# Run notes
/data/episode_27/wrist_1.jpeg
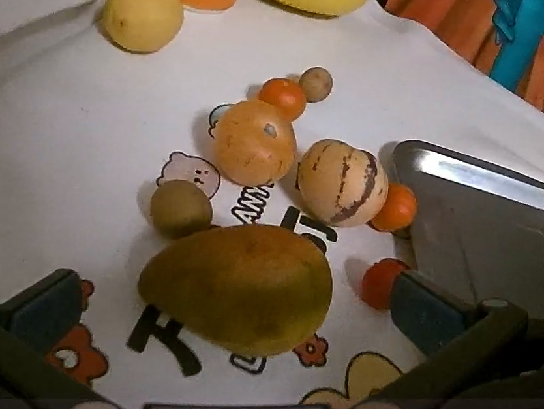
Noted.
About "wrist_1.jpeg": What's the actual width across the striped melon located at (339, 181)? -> approx. 5.2 cm
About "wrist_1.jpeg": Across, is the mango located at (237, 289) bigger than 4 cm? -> yes
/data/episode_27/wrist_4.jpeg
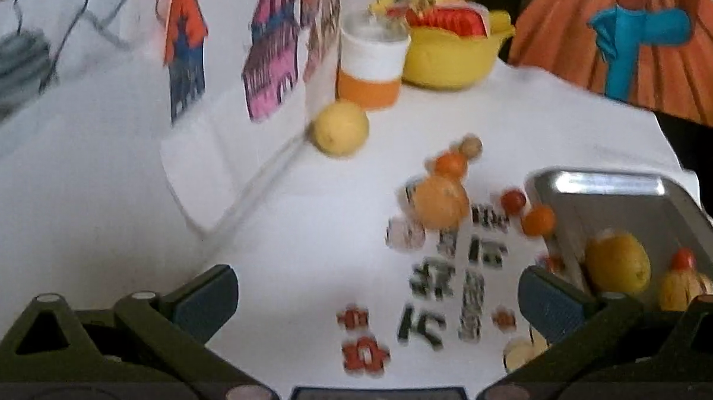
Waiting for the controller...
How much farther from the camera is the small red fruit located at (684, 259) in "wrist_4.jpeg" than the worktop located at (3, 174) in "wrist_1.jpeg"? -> 11.6 cm
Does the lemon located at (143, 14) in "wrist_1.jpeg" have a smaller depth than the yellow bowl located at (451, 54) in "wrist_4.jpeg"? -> yes
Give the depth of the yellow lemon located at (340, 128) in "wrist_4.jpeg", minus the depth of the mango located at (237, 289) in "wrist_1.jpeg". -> 26.8 cm
